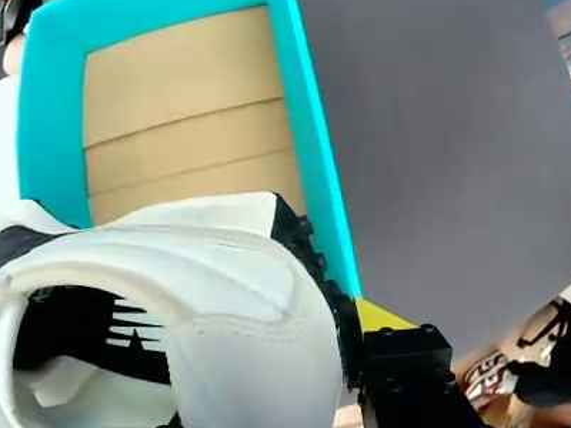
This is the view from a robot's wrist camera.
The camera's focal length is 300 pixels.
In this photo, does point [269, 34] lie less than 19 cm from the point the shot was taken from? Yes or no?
no
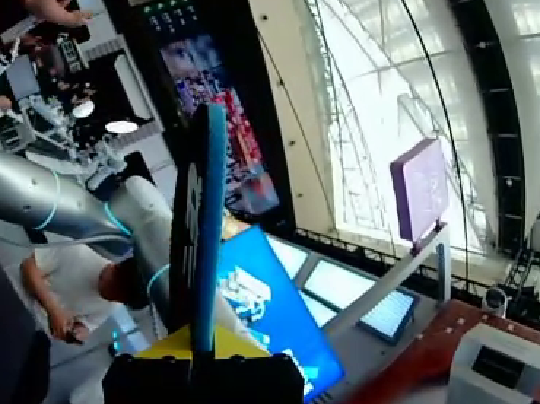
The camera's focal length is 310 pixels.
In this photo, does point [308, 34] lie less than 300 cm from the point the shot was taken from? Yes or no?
no
